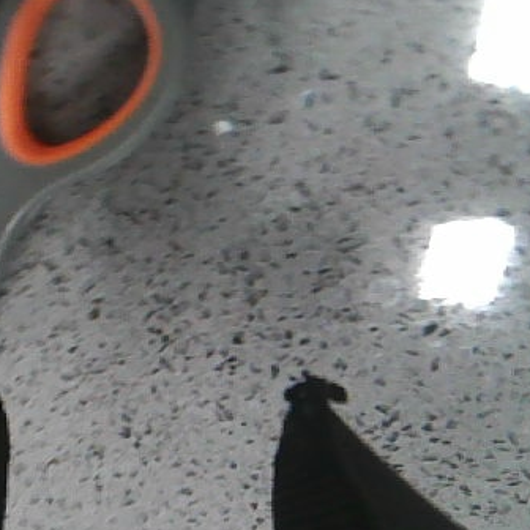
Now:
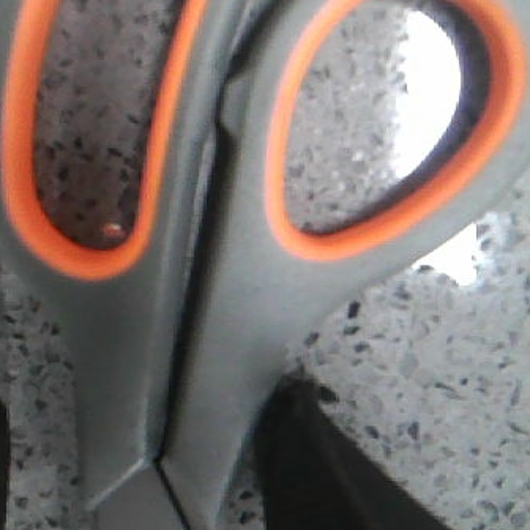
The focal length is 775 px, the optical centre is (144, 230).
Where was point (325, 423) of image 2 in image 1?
on the gripper
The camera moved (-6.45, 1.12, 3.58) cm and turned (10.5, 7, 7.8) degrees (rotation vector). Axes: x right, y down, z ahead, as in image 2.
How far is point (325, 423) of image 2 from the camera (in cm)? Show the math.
Same point in image 1: it moves with the camera, so can't triangulate
Depth by eye ≈ 10.5 cm
